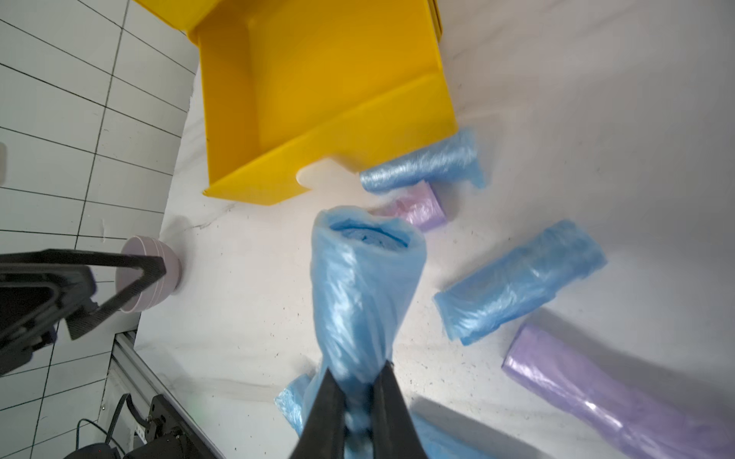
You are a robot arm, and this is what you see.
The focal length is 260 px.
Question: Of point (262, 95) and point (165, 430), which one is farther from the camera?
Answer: point (165, 430)

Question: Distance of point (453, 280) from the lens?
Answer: 22.9 centimetres

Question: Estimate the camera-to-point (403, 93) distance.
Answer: 12.8 centimetres

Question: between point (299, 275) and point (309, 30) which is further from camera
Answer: point (299, 275)

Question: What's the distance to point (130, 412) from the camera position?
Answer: 45.5 centimetres

